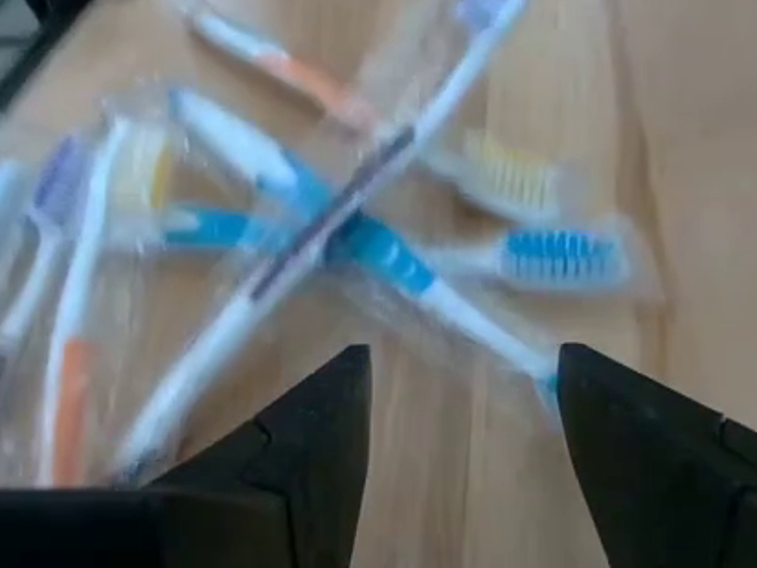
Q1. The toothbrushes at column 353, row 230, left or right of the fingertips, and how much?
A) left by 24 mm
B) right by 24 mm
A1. A

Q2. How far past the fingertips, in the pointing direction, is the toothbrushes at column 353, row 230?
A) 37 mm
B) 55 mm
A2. B

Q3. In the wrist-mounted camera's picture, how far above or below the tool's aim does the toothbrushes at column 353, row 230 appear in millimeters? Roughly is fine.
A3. Up by 9 mm

